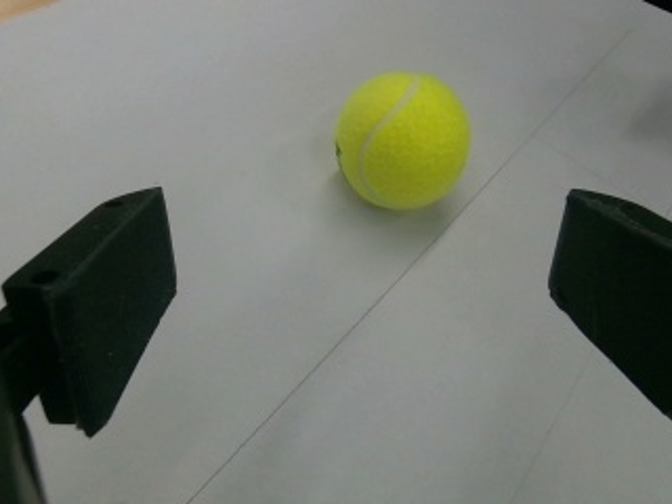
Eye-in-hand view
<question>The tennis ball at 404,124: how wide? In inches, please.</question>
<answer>2.4 in</answer>
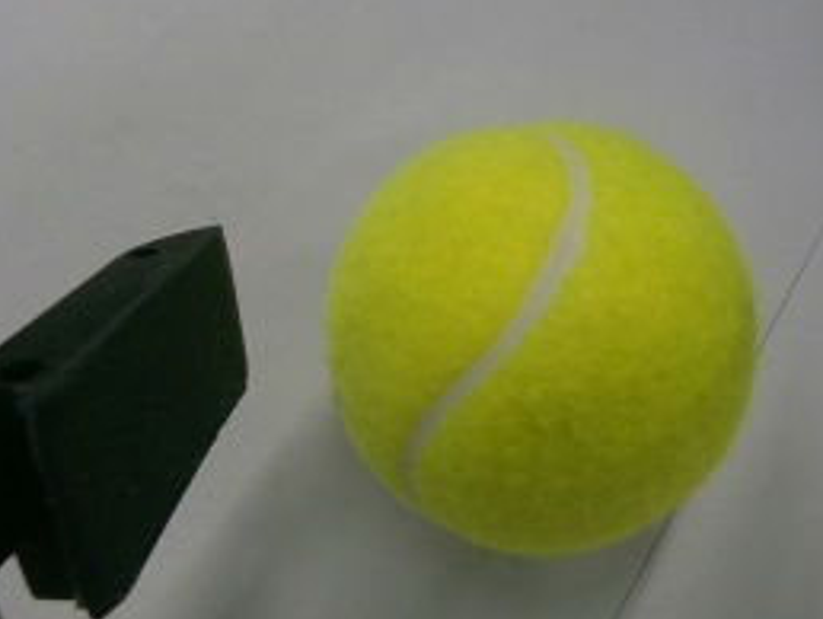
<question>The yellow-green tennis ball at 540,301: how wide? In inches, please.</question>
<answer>2.3 in</answer>
